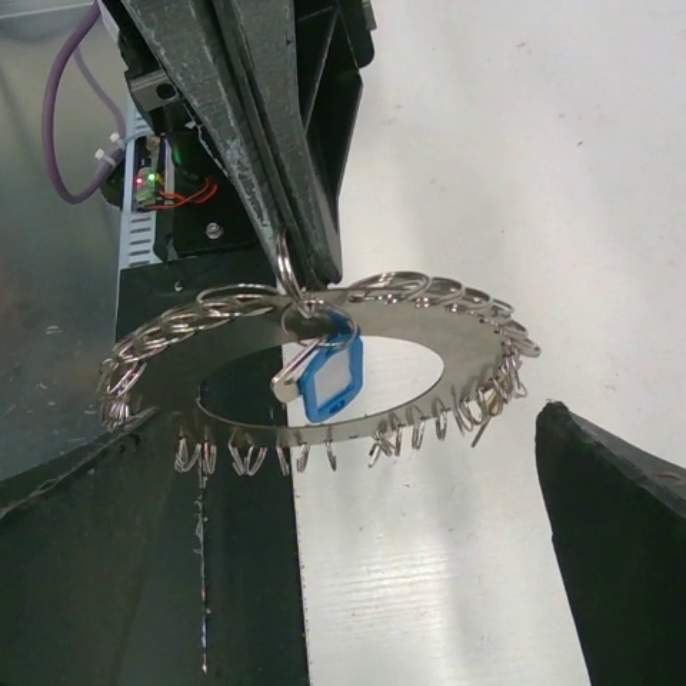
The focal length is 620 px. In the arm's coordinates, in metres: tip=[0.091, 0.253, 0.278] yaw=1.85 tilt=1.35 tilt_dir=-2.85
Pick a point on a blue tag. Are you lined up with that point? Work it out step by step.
Blue tag: at (329, 382)
Where the gripper would land if it went straight down: (384, 569)
Offset right in the image ≈ -0.008 m
Offset up in the image ≈ 0.019 m
Image right, in the arm's axes = (cos(yaw), sin(yaw)) = (cos(1.85), sin(1.85)) = (-0.276, 0.961)
Image up, in the arm's axes = (-sin(yaw), cos(yaw)) = (-0.961, -0.276)
Move = offset right * image right + offset up * image up = -0.008 * (-0.276, 0.961) + 0.019 * (-0.961, -0.276) = (-0.016, -0.013) m
Target = tip + move = (0.091, 0.253) + (-0.016, -0.013) = (0.075, 0.240) m
Distance to move = sqrt((-0.016)^2 + (-0.013)^2) = 0.021 m
Lined up (within 0.02 m)? 0.021 >= 0.02, so no
